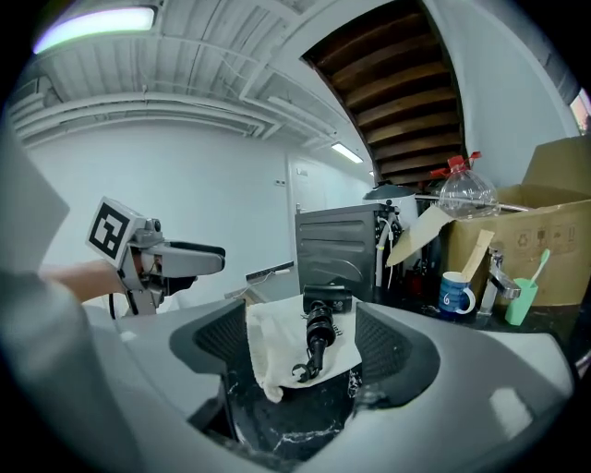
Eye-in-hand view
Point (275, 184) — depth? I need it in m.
2.22
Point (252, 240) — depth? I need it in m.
1.97
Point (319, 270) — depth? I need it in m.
0.78
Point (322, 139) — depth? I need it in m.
2.29
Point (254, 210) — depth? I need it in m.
1.99
